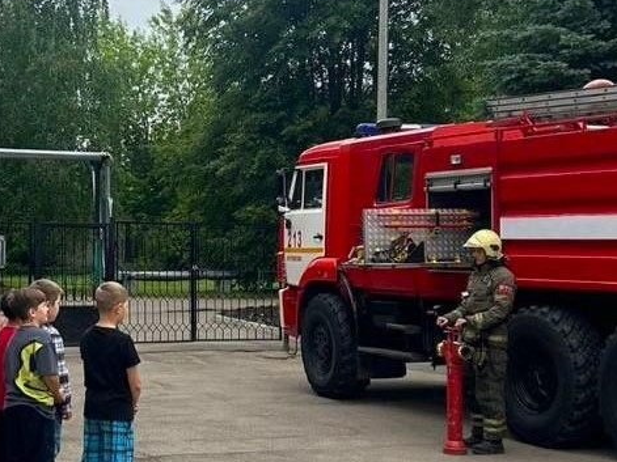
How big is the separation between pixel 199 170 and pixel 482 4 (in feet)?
46.4

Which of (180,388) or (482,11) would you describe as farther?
(482,11)

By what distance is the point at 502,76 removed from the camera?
21261 millimetres

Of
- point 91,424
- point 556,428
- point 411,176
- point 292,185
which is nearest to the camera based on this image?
point 91,424

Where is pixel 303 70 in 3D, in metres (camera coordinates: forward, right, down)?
(37.24, -0.15, -4.84)

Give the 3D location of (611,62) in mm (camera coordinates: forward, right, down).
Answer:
(21289, 5047, -2845)

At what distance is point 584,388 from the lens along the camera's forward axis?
37.3ft

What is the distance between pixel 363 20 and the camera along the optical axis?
3624 cm

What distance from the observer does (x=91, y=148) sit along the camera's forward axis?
134ft

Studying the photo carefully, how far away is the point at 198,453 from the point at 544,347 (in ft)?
10.9

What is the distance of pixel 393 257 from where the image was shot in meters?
13.8

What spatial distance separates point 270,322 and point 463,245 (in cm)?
1269

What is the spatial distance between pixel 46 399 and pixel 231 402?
23.2 ft

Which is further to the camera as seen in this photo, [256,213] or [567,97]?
[256,213]

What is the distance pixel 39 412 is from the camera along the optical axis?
25.0ft

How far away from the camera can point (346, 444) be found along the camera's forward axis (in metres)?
11.7

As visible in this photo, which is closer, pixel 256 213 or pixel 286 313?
pixel 286 313

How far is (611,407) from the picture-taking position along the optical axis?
36.1ft

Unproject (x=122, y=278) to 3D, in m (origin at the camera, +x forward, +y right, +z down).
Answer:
(23.08, -3.47, 0.89)

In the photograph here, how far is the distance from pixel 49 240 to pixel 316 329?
373 inches

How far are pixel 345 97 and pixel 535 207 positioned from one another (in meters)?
26.5

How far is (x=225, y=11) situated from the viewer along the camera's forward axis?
122ft

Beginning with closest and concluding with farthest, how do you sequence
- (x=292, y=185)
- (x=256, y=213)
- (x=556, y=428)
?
(x=556, y=428)
(x=292, y=185)
(x=256, y=213)
